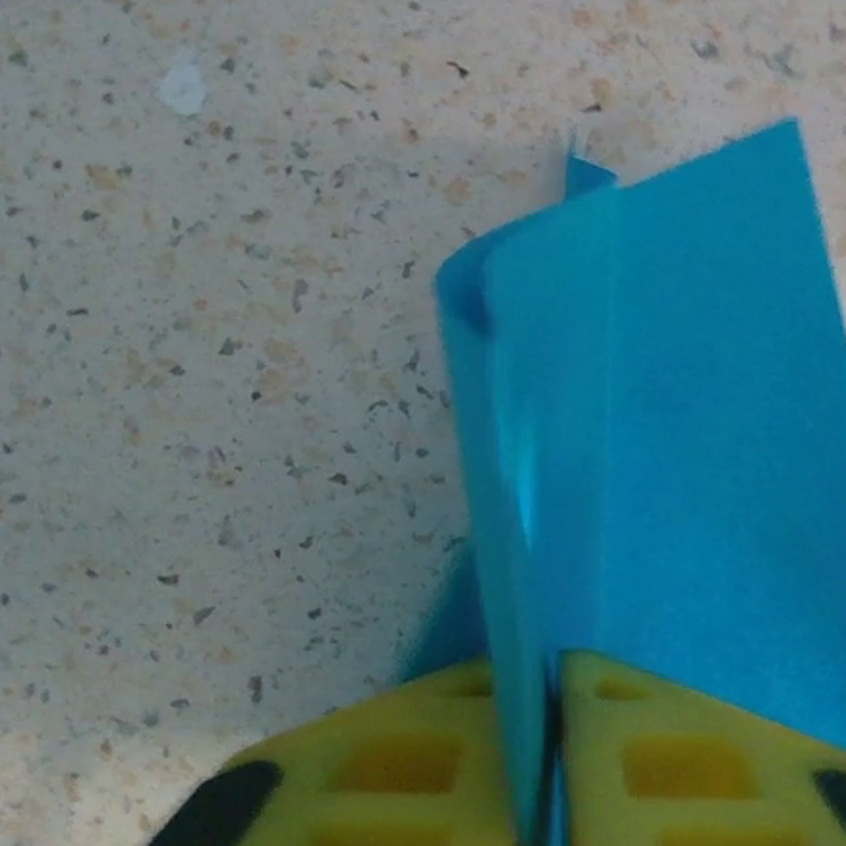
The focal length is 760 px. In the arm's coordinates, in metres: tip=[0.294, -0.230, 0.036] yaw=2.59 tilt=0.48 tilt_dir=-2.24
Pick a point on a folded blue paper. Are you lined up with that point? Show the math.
Folded blue paper: at (690, 435)
Spot straight below the gripper: (537, 640)
Gap right in the image ≈ 0.023 m
Gap up in the image ≈ 0.031 m
Image right, in the arm's axes = (cos(yaw), sin(yaw)) = (cos(2.59), sin(2.59)) = (-0.852, 0.524)
Image up, in the arm's axes = (-sin(yaw), cos(yaw)) = (-0.524, -0.852)
Move = gap right × image right + gap up × image up = 0.023 × (-0.852, 0.524) + 0.031 × (-0.524, -0.852) = (-0.036, -0.014) m
New position = tip + move = (0.294, -0.230) + (-0.036, -0.014) = (0.258, -0.244) m
Distance to move = √((-0.036)² + (-0.014)²) = 0.039 m
Lined up (within 0.02 m)? 0.039 ≥ 0.02, so no
